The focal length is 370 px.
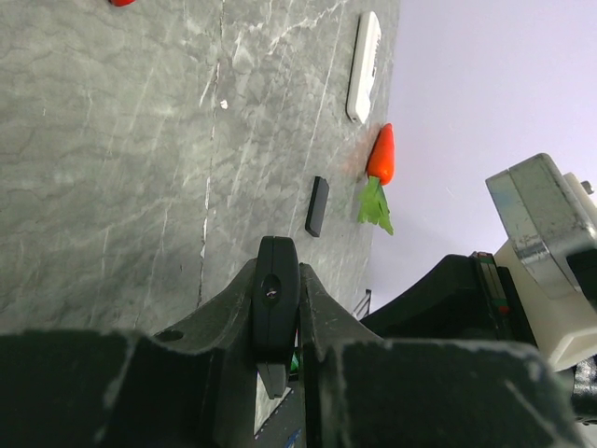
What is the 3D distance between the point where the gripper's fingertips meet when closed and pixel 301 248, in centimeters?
21.3

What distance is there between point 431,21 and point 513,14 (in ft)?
0.479

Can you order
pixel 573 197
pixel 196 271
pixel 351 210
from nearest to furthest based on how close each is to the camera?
pixel 573 197
pixel 196 271
pixel 351 210

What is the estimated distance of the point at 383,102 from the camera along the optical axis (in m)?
0.687

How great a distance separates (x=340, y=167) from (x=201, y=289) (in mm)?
294

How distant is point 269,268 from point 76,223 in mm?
76

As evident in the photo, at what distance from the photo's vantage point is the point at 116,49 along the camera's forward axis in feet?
0.447

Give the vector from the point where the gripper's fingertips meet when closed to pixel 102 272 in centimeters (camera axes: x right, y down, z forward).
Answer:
(-7.2, 0.0, -0.5)

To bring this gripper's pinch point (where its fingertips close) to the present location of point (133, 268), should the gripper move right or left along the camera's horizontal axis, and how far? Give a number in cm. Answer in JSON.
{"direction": "left", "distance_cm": 6.6}

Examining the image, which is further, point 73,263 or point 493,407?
point 73,263

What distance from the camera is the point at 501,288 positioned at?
0.560ft

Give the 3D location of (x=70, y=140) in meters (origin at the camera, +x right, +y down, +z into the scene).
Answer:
(-0.078, -0.030, 0.125)

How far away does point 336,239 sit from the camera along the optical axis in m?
0.480

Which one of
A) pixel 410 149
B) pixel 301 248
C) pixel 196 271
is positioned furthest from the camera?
pixel 410 149

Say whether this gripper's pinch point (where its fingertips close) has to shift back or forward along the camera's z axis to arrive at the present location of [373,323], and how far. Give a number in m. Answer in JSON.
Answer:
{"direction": "forward", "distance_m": 0.055}

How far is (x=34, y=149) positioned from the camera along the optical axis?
114 mm

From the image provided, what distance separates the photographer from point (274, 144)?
27.4 centimetres

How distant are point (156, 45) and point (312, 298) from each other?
12.7 centimetres

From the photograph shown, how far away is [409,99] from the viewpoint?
0.755 metres

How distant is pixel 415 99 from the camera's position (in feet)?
2.461

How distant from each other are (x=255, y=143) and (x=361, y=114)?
0.811ft

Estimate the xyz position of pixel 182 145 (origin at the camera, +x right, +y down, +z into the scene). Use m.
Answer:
(-0.056, -0.040, 0.178)

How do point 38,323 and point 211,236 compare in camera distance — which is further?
point 211,236

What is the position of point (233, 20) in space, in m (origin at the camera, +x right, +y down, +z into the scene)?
(-0.036, -0.116, 0.203)

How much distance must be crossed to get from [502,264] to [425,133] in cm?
62.3

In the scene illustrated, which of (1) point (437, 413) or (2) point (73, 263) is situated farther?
(2) point (73, 263)

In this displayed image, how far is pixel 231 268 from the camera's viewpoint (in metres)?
0.239
